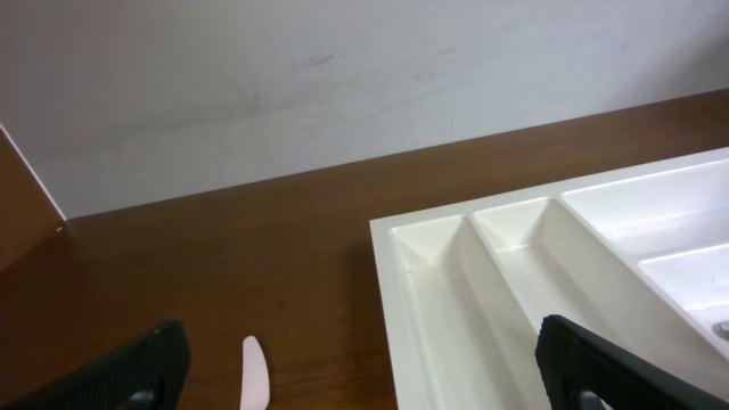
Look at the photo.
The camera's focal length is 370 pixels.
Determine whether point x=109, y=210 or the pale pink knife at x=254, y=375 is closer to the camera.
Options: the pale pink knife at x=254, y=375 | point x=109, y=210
the pale pink knife at x=254, y=375
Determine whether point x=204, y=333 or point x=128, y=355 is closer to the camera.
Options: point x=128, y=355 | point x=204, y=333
point x=128, y=355
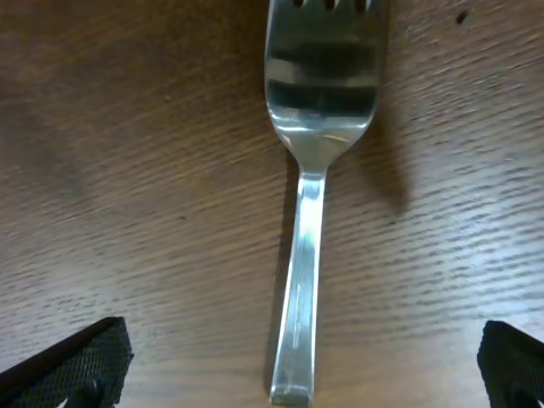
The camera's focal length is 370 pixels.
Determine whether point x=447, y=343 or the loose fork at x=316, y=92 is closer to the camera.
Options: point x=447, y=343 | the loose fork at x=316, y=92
the loose fork at x=316, y=92
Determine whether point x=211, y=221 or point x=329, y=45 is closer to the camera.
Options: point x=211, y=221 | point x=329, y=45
point x=329, y=45
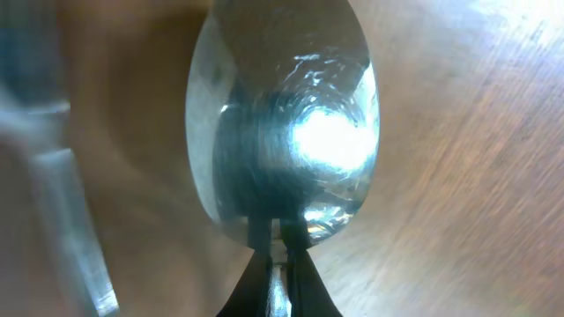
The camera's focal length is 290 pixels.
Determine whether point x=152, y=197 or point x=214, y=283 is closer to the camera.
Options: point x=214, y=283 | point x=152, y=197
point x=152, y=197
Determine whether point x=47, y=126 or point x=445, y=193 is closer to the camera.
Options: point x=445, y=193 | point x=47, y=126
point x=47, y=126
